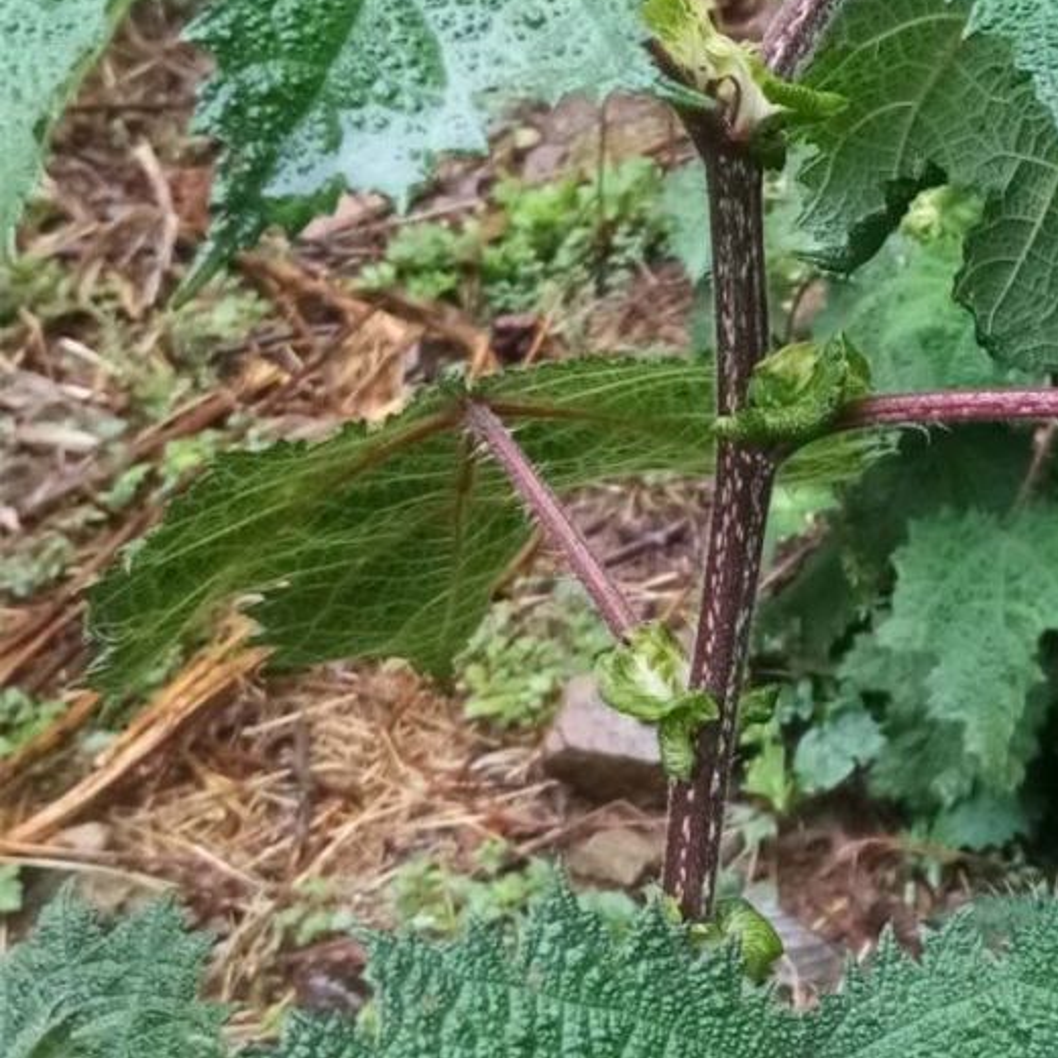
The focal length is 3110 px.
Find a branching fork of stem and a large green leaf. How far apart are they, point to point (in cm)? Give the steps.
Branching fork of stem: at (759, 466), depth: about 95.1 cm
Large green leaf: at (391, 519), depth: about 106.3 cm
Offset across the image: about 12.8 cm
Depth offset = 106.3 - 95.1 = 11.2 cm
Distance = sqrt(offset across the image^2 + depth offset^2) = sqrt(12.8^2 + 11.2^2) = 17.0 cm
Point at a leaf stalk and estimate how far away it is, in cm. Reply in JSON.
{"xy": [552, 519], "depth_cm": 98.3}
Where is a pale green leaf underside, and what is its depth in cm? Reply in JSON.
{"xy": [1038, 210], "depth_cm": 104.6}
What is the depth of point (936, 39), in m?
1.006
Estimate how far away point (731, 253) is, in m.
0.924
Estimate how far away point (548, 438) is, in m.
1.070
